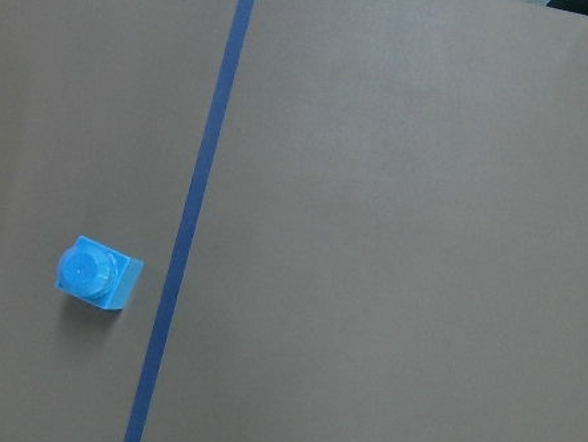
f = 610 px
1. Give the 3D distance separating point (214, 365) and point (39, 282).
0.118 m
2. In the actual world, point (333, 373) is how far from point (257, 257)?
0.084 m
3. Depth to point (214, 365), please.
0.366 m
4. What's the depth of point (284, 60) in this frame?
0.394 m
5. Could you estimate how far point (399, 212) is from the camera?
0.383 m
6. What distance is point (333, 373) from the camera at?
0.368 m
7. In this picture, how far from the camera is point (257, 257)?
0.376 m
